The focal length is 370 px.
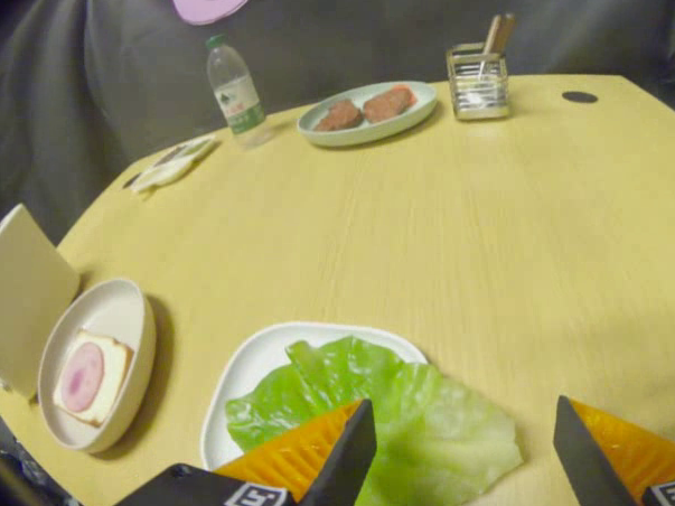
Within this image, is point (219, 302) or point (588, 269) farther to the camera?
point (219, 302)

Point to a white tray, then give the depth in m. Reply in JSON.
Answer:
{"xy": [250, 376], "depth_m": 0.244}

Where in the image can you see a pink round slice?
(81, 376)

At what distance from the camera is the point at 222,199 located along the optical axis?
503 millimetres

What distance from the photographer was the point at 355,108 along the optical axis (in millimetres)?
553

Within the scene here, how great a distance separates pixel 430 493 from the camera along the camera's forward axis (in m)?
0.14

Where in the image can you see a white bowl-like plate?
(125,308)

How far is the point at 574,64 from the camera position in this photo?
1.830 feet

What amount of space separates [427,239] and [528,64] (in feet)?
2.04

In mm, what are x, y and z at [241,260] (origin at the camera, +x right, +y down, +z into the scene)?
(-101, 7, 371)

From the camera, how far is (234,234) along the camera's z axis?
41.6cm

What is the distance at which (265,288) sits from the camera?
12.75 inches

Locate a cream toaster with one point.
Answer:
[13,298]

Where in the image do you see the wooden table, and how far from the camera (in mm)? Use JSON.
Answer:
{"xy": [528, 231], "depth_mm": 273}

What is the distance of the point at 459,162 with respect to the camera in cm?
38.3

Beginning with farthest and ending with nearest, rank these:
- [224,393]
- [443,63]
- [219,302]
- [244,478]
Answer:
1. [443,63]
2. [219,302]
3. [224,393]
4. [244,478]

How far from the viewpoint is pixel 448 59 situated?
0.44 m

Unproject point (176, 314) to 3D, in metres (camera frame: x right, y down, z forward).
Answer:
(-0.167, 0.064, 0.339)

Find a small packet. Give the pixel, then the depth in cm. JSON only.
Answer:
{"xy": [169, 162], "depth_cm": 70.0}

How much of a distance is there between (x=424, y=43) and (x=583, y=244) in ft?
2.19

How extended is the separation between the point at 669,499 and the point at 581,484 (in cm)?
4.6

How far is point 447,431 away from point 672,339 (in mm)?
162

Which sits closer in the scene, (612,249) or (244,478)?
(244,478)
